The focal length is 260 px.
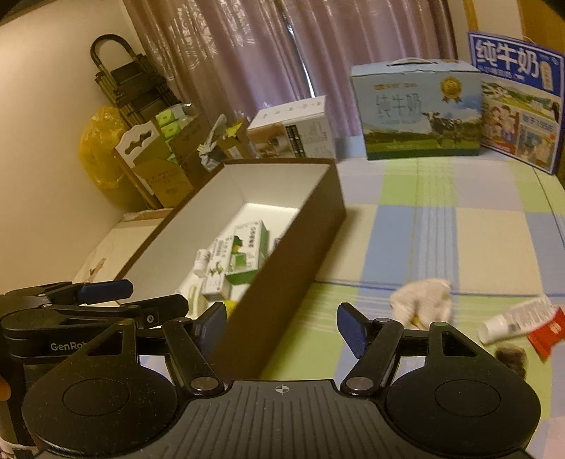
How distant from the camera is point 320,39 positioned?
1.065 meters

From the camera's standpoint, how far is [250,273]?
1.318ft

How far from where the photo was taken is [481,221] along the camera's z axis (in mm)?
342

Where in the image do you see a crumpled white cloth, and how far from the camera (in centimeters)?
[422, 300], 25.2 centimeters

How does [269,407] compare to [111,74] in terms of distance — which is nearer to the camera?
[269,407]

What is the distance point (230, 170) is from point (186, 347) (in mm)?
480

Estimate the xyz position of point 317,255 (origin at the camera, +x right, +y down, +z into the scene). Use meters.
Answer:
(0.051, 0.016, 0.381)

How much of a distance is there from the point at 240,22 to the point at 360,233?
1435mm

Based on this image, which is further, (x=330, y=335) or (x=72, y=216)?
(x=72, y=216)

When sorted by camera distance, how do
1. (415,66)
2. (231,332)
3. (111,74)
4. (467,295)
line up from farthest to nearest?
(111,74) > (415,66) > (467,295) > (231,332)

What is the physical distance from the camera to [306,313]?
35.3 centimetres

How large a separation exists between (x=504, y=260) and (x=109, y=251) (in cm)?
162.8

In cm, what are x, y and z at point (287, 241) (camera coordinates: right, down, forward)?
(0.7, -0.4, 30.5)

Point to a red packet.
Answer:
(547, 334)

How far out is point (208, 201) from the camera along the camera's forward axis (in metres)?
0.492

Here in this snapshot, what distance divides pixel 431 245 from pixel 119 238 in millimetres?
1495

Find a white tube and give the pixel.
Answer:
[517, 318]

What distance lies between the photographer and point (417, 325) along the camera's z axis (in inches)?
10.18

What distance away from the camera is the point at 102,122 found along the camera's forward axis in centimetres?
112.3

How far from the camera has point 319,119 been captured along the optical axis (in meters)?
0.497
